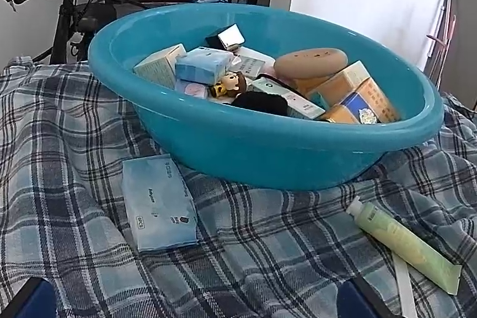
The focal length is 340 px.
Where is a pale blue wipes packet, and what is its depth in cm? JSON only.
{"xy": [159, 205], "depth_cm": 24.1}
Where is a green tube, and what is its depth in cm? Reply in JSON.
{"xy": [370, 218], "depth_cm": 23.8}
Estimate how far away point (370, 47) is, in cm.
36.7
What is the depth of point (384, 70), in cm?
34.6
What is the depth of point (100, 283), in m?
0.19
